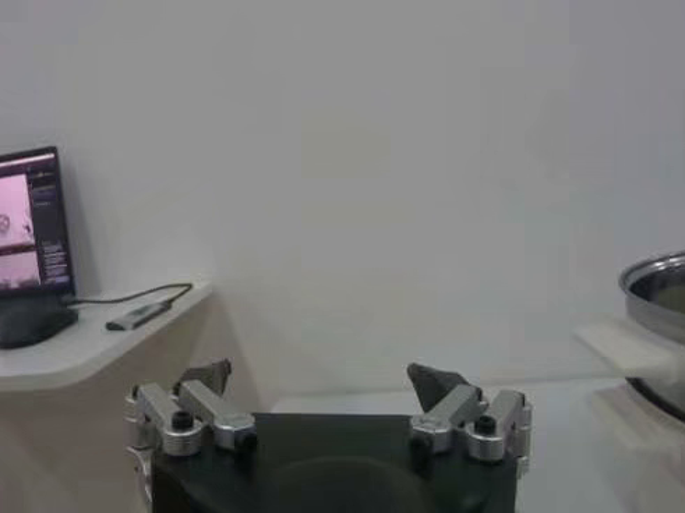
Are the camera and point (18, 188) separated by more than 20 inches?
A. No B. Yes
B.
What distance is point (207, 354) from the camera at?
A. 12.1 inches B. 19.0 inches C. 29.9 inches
C.
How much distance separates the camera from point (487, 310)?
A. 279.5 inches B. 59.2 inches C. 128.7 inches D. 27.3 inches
D.
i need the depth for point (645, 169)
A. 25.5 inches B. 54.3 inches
A.
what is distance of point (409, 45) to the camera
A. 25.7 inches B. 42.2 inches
A.
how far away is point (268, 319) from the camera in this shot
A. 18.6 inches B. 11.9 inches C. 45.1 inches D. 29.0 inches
D.
